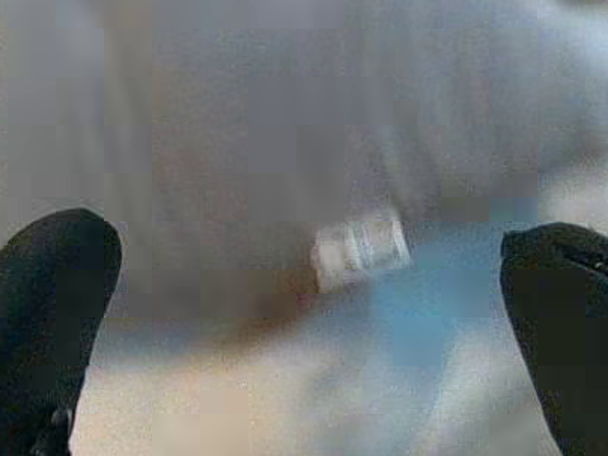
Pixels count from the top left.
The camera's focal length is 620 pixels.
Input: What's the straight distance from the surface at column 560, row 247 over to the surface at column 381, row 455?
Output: 0.225m.
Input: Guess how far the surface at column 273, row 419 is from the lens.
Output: 0.278m.
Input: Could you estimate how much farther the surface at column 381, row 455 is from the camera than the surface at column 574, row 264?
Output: 0.206m.
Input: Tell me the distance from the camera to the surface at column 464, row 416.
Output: 0.299m.
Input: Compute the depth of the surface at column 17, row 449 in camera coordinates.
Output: 0.066m.
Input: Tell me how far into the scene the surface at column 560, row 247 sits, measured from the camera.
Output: 0.093m.
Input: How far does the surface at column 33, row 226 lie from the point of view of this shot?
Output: 0.086m.
